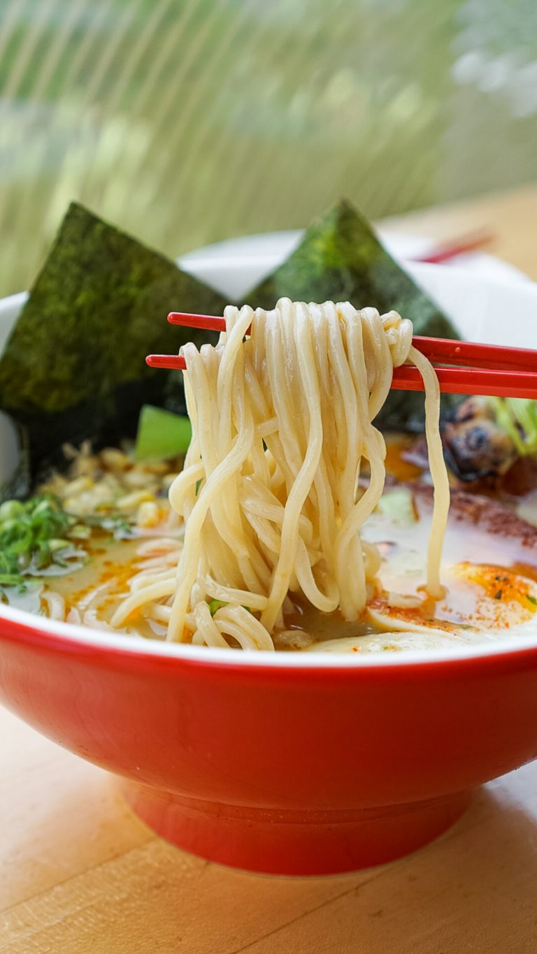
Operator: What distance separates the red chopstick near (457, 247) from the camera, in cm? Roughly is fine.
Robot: approximately 70 cm
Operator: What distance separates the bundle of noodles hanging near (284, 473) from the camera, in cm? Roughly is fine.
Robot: approximately 41 cm
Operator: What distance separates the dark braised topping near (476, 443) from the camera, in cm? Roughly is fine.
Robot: approximately 51 cm
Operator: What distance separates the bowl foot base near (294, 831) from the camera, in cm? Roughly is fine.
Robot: approximately 37 cm
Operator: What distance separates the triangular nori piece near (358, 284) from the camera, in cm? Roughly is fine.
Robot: approximately 54 cm
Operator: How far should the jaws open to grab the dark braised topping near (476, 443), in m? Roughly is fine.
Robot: approximately 0.03 m
